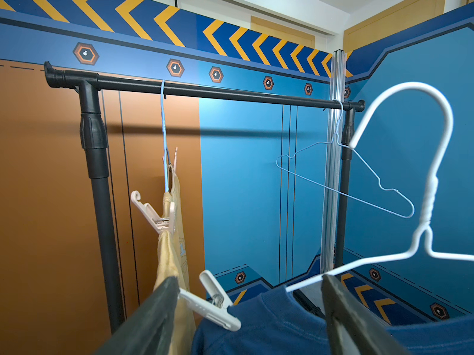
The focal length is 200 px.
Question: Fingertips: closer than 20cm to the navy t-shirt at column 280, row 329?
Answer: yes

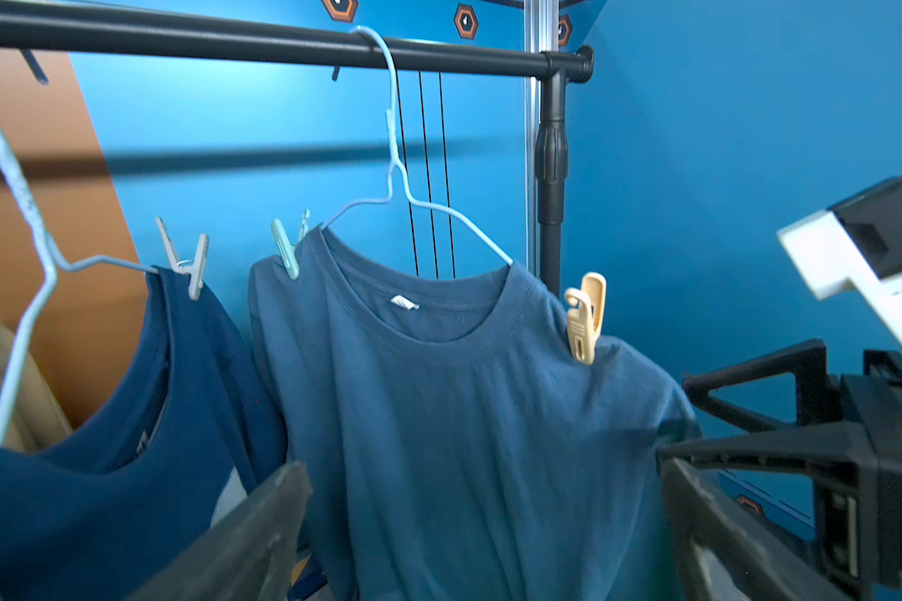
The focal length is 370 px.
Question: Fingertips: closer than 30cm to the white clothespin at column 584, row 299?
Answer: yes

